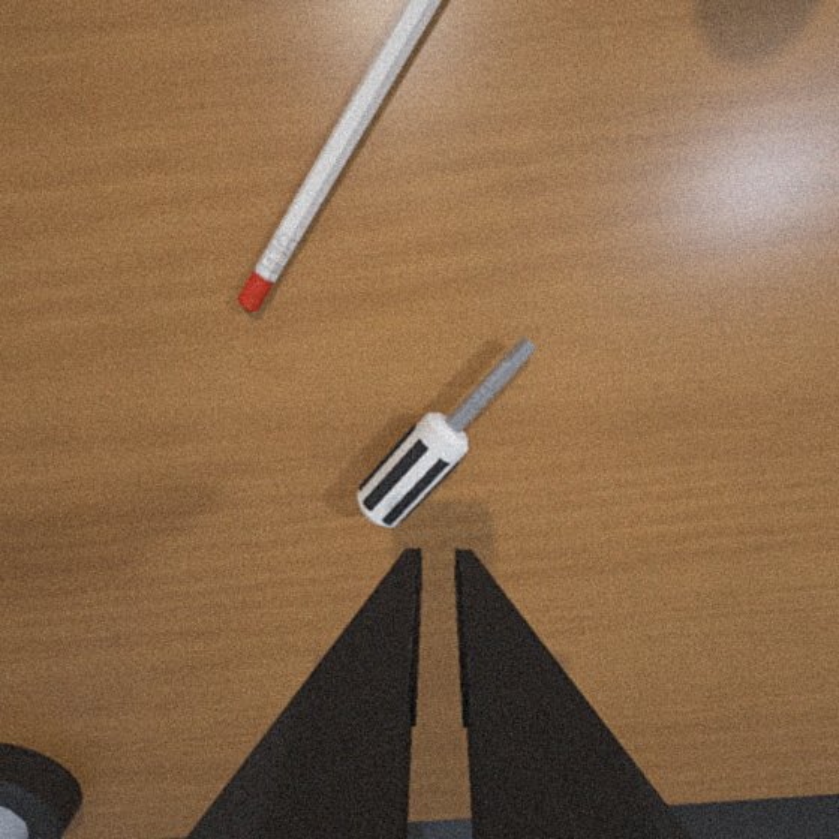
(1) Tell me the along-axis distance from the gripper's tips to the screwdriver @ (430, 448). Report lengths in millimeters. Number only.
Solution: 68
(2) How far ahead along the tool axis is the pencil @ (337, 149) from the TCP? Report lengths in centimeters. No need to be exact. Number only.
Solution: 8
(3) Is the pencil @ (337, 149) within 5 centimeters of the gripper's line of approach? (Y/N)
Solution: N.
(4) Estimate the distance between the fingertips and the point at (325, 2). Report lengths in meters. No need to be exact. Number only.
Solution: 0.17
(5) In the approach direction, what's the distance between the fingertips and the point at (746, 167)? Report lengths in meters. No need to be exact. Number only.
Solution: 0.10
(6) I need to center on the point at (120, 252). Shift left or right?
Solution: left
